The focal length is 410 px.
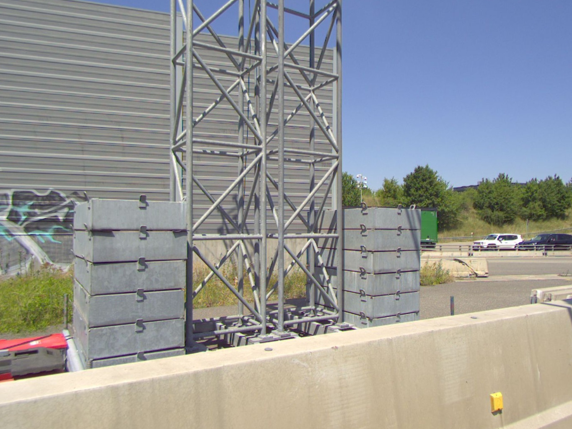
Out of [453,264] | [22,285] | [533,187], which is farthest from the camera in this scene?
[533,187]

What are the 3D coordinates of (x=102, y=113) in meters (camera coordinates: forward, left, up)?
(9.10, 4.08, 2.16)

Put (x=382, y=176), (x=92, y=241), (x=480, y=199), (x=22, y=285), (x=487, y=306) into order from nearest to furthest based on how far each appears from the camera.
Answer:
(x=92, y=241)
(x=22, y=285)
(x=487, y=306)
(x=382, y=176)
(x=480, y=199)

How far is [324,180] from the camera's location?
494cm

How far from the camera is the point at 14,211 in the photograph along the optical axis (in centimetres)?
864

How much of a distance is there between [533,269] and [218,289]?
36.5 feet

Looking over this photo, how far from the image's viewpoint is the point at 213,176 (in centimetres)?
984

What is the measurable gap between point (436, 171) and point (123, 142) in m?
63.5

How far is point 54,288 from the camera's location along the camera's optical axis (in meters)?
6.54

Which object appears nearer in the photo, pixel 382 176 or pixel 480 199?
pixel 382 176

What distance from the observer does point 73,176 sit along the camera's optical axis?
8948 millimetres

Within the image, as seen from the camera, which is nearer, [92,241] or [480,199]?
[92,241]

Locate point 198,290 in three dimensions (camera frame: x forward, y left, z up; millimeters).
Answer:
(7334, 1567, -1318)

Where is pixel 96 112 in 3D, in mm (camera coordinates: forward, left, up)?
(9058, 4192, 2168)

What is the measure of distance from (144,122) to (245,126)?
240 inches

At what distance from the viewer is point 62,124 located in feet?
29.1

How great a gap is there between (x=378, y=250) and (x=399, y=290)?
0.57 meters

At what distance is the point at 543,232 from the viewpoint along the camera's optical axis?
2642 inches

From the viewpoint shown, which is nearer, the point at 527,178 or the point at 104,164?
the point at 104,164

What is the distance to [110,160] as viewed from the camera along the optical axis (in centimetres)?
919

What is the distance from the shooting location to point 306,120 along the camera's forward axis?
5192mm

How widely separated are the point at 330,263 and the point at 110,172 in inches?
246

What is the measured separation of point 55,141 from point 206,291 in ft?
15.5
